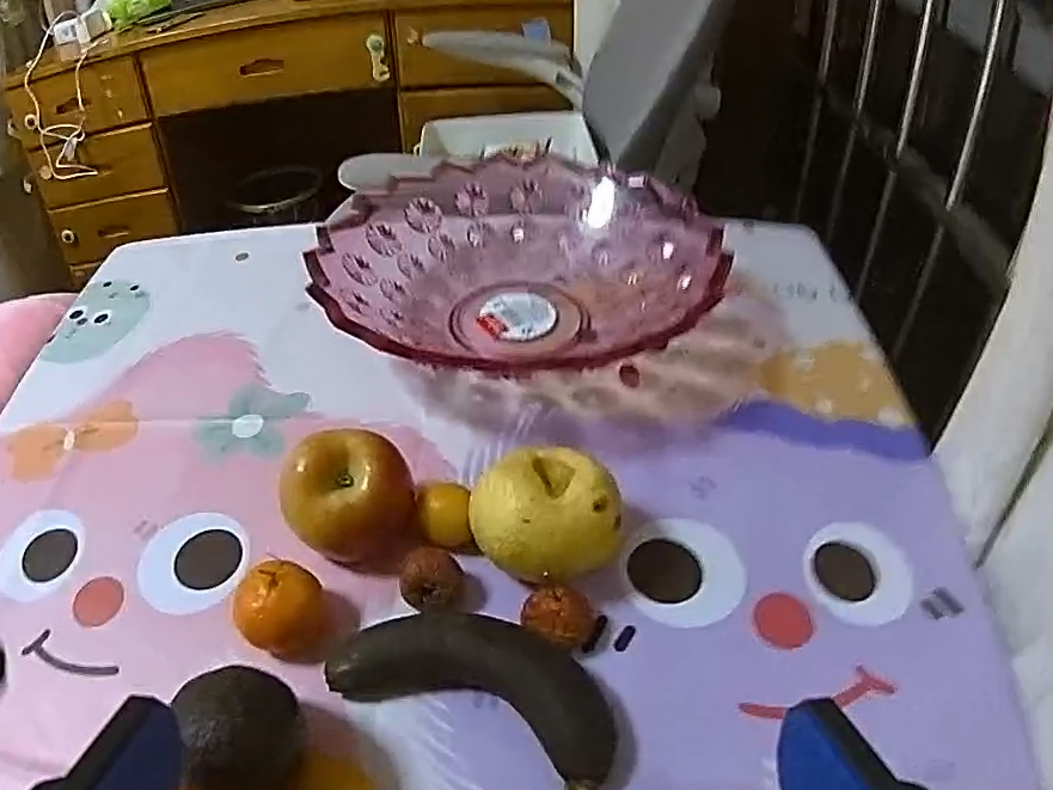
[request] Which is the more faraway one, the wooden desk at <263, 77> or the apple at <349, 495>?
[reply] the wooden desk
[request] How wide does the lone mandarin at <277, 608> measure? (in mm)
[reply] 48 millimetres
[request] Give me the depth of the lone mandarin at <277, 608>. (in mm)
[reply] 320 millimetres
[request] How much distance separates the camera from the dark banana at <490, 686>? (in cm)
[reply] 31.4 centimetres
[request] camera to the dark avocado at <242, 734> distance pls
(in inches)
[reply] 10.0 inches
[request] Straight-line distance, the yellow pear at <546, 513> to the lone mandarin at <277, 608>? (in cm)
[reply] 12.8 centimetres
